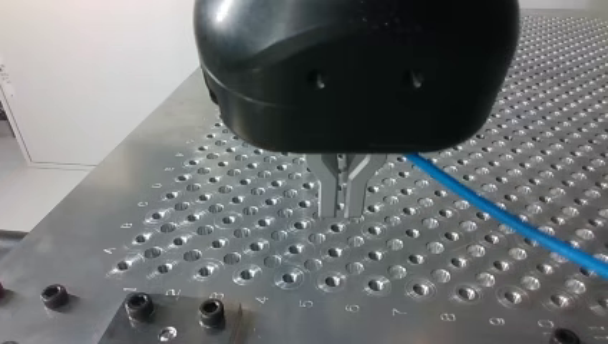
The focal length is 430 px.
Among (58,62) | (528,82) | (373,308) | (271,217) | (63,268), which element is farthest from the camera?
(58,62)

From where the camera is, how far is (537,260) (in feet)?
0.703

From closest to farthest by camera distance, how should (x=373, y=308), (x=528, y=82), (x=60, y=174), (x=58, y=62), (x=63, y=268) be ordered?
(x=373, y=308) → (x=63, y=268) → (x=528, y=82) → (x=58, y=62) → (x=60, y=174)

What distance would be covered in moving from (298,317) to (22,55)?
5.015 ft

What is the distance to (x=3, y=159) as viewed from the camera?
64.56 inches

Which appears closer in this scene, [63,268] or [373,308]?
[373,308]

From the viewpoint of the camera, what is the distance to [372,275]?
0.673 feet

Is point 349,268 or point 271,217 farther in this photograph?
point 271,217

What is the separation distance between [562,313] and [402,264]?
0.070 metres

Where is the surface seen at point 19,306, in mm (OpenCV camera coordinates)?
(-126, 52, 189)

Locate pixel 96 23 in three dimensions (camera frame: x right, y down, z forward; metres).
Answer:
(-0.613, -0.468, 1.263)

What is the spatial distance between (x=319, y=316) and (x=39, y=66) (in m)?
1.508

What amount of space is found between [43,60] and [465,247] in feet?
4.918

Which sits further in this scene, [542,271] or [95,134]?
[95,134]

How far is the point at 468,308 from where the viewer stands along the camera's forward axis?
18.9 centimetres

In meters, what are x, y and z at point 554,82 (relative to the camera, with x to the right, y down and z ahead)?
(0.237, -0.100, 0.423)

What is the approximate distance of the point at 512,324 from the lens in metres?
0.182

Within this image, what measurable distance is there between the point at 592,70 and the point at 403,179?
316mm

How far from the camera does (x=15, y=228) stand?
130.6cm

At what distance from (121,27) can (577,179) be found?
1.297 meters

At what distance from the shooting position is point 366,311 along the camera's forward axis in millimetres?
187

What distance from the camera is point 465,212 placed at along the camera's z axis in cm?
24.7

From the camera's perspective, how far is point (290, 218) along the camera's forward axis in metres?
0.242
